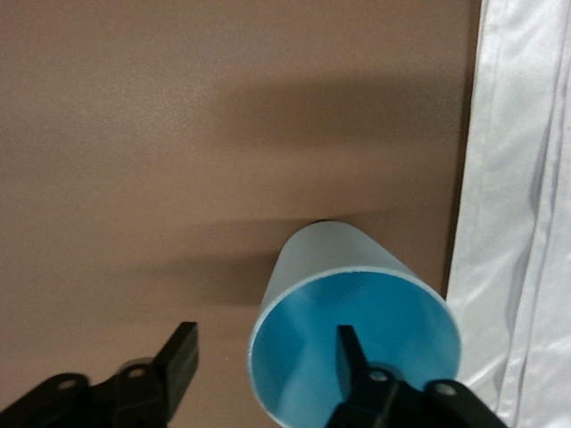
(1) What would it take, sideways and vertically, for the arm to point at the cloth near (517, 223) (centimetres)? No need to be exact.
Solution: Right 14 cm, then up 6 cm.
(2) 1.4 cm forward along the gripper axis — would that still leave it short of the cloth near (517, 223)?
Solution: Yes.
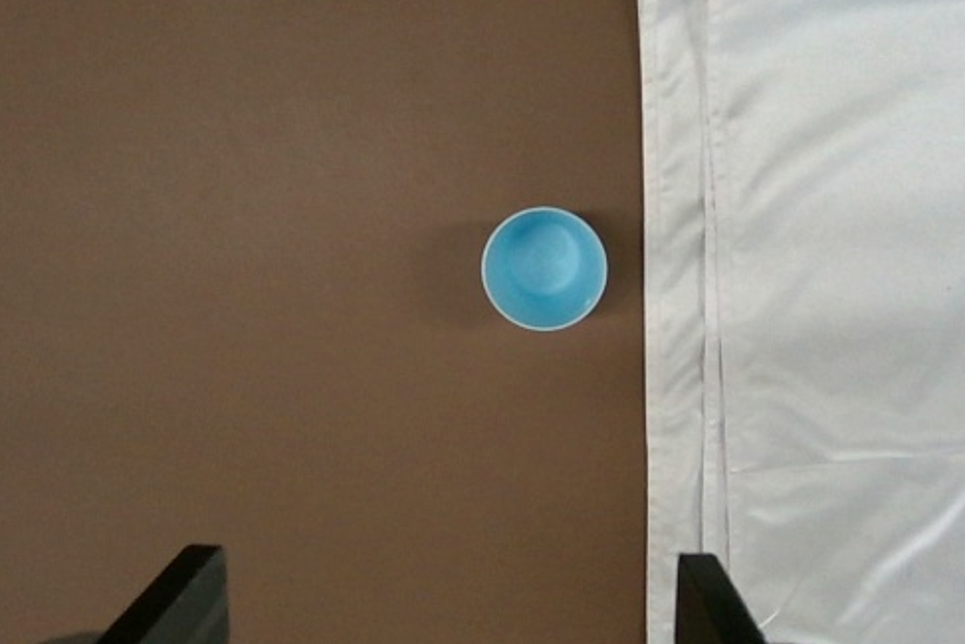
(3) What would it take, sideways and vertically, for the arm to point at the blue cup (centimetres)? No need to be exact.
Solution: Right 4 cm, then up 5 cm.
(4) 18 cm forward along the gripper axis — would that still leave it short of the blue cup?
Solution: Yes.
